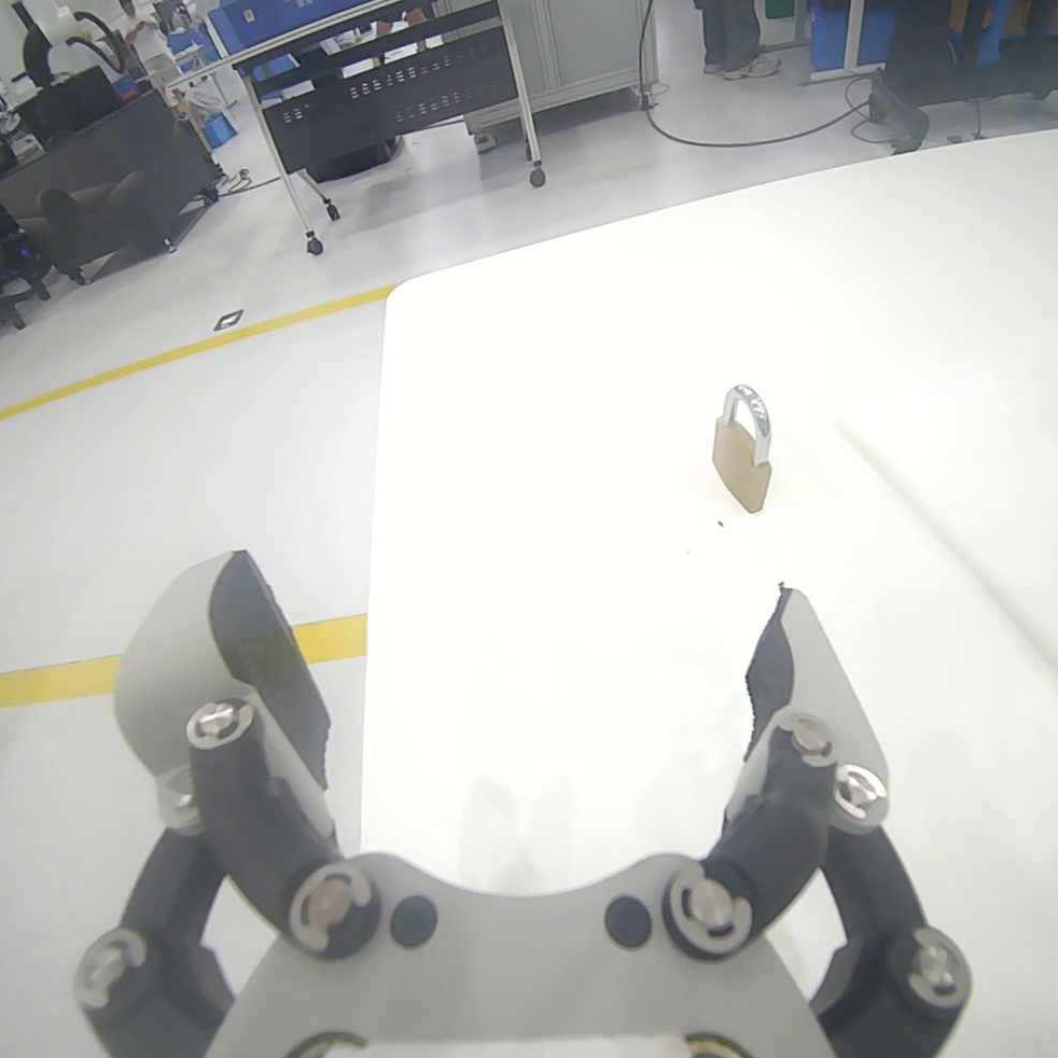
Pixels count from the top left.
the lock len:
6.4 cm
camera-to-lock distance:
26.0 cm
